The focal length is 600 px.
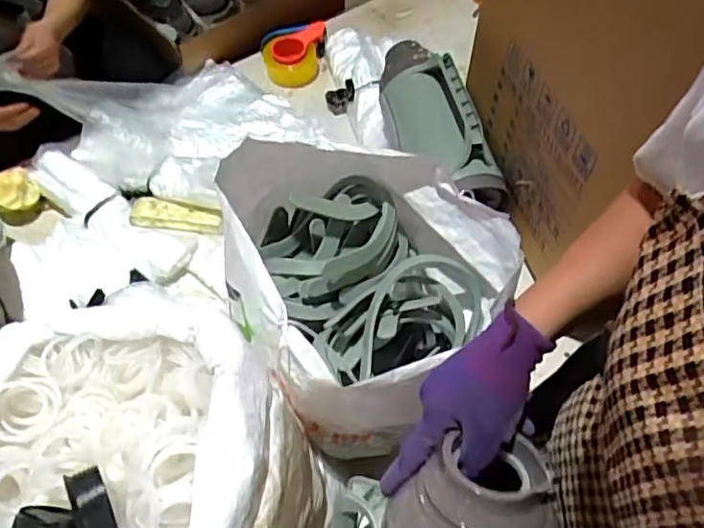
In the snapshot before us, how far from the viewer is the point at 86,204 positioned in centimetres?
117.9

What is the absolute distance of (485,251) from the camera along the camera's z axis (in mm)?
799

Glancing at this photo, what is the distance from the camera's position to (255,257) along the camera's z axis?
69.0 centimetres

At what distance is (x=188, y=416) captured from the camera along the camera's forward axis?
26.32 inches

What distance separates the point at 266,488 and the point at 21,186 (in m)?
0.85

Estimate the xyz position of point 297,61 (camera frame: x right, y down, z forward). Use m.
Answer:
(-0.121, -0.447, 1.326)

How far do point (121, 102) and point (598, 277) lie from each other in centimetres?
106.7

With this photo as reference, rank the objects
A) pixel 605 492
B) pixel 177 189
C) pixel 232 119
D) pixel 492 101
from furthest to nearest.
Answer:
pixel 232 119 > pixel 177 189 > pixel 492 101 > pixel 605 492

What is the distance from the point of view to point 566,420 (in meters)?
0.52

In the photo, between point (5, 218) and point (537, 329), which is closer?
point (537, 329)

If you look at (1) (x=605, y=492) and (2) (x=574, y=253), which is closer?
(1) (x=605, y=492)

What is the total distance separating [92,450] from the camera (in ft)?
2.02

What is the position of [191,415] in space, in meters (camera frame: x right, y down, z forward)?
(-0.177, 0.167, 0.661)

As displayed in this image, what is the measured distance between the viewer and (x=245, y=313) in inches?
33.75

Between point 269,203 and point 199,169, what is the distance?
0.32 meters

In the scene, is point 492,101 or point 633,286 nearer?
point 633,286

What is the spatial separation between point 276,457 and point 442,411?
0.23 m

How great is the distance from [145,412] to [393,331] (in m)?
0.34

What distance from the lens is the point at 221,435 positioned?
0.60 meters

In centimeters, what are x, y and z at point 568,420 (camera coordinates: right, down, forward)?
(18.6, 13.4, 51.6)

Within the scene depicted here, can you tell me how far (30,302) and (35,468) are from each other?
51.2cm

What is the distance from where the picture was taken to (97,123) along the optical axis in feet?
3.77

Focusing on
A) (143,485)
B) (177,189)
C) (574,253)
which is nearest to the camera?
(574,253)
